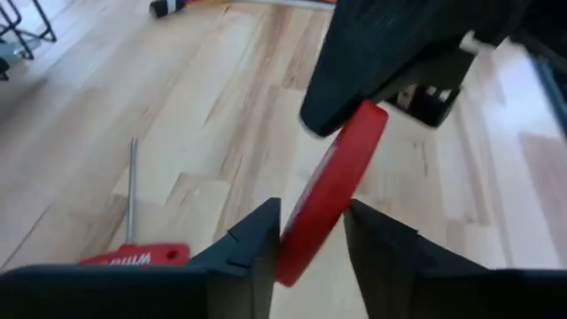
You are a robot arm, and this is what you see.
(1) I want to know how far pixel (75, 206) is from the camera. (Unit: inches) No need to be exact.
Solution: 8
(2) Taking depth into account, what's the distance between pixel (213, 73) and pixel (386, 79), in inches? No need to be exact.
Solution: 10
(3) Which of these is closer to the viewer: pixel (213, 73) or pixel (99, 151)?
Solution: pixel (99, 151)
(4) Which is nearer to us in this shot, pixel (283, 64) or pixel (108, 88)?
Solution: pixel (108, 88)
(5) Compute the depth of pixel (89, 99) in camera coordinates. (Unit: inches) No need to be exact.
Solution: 11
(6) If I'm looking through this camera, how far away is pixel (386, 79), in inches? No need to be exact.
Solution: 4
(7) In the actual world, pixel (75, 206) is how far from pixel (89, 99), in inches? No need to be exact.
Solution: 5
